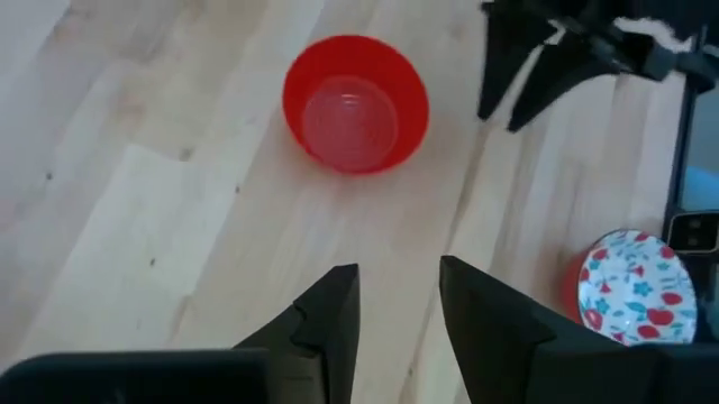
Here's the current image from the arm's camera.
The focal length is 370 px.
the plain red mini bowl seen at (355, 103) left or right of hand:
left
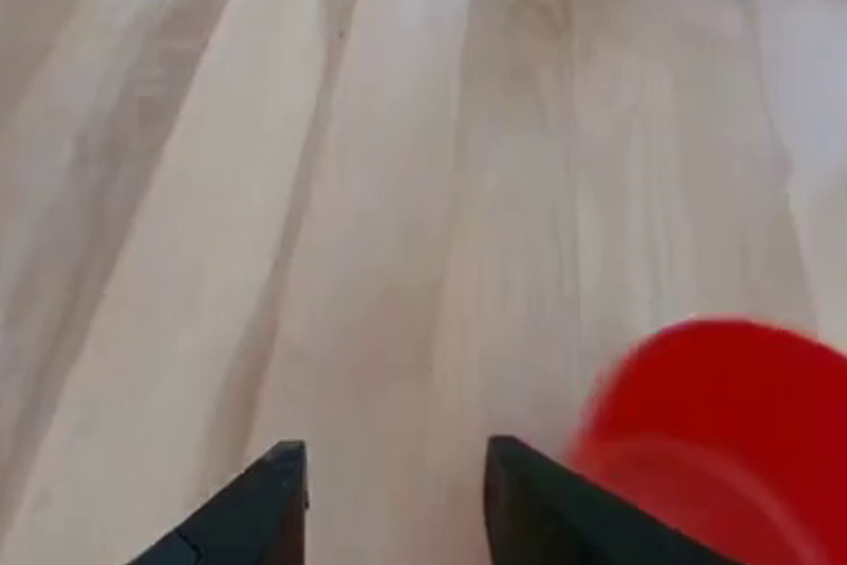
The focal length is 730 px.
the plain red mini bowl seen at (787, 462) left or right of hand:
right
